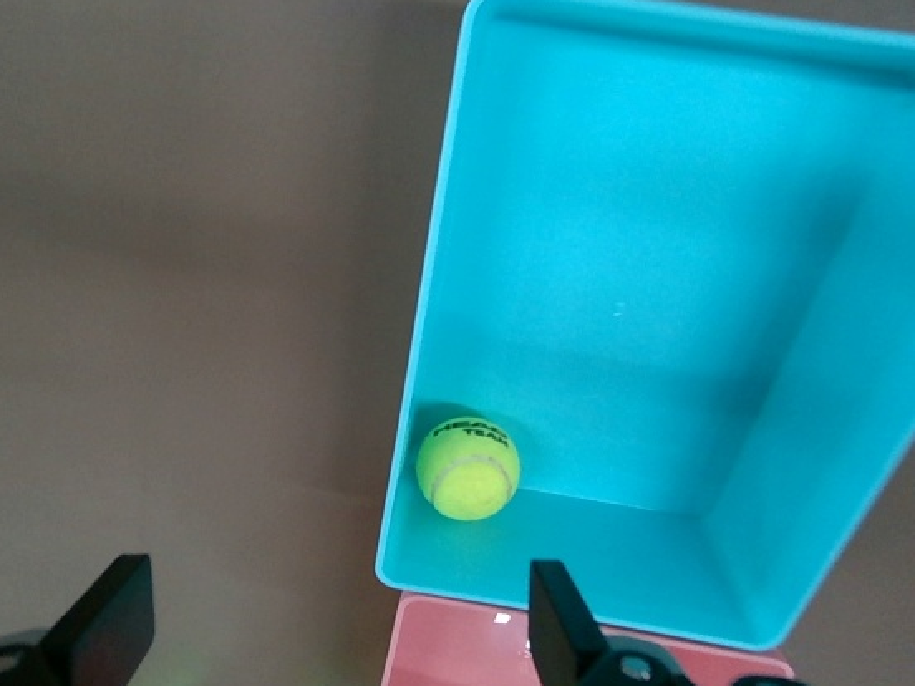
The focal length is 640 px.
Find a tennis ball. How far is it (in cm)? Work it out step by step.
Pixel: (468, 466)
Edges: (416, 468), (519, 468)
Span in the image = 519 - 416 = 103 px
Real span ≈ 6.3 cm
Depth = focal length × real span / span in the image = 640 × 6.3 / 103 = 39.1 cm
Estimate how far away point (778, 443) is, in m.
0.392
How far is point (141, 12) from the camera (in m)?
0.334
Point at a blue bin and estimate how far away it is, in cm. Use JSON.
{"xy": [670, 275], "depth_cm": 36.7}
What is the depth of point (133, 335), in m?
0.426
